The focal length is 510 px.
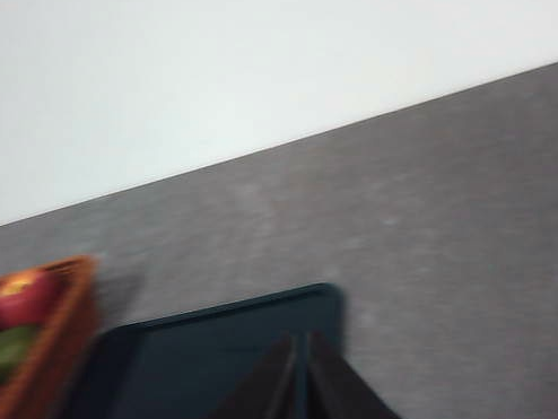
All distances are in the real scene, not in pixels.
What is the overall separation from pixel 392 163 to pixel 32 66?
0.557 meters

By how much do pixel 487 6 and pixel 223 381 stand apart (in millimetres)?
561

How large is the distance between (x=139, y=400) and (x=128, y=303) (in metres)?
0.160

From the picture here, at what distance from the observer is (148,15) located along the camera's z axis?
724 mm

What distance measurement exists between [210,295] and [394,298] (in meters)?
0.200

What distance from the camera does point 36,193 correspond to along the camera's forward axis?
3.024ft

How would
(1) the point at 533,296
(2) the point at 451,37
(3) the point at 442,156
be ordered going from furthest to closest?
1. (2) the point at 451,37
2. (3) the point at 442,156
3. (1) the point at 533,296

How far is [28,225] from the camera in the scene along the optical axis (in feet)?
2.981

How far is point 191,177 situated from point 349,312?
0.458 meters

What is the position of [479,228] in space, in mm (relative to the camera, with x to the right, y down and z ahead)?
(185, 18, 464)

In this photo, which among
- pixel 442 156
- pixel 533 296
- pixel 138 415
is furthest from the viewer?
pixel 442 156

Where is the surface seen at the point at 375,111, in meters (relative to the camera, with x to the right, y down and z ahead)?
(0.143, -0.145, 0.752)

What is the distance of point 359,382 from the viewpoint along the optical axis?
94 millimetres

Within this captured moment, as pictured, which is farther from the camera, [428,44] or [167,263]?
[428,44]

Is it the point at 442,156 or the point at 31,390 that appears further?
the point at 442,156

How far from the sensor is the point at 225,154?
825 millimetres

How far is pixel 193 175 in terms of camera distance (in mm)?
824

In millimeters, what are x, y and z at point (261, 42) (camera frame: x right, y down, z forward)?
(-24, -233, 721)

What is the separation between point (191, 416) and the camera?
40.3 cm

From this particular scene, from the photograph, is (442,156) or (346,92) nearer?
(442,156)

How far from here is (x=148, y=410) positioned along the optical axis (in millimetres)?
426

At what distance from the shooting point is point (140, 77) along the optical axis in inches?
30.51

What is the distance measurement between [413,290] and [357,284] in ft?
0.181
